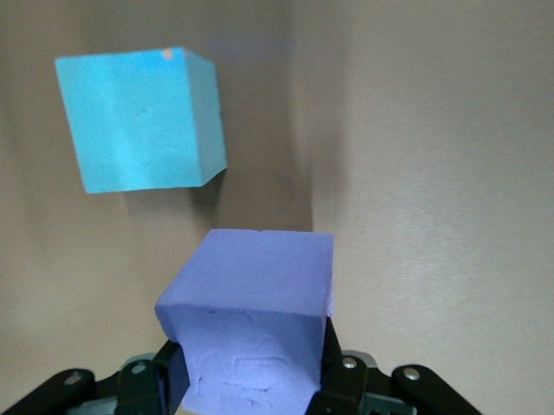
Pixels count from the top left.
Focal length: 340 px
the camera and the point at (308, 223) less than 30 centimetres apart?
yes
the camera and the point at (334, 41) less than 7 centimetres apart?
no
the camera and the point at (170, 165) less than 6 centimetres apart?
no
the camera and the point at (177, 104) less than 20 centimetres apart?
yes
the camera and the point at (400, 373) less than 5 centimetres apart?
no
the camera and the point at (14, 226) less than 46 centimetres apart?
yes
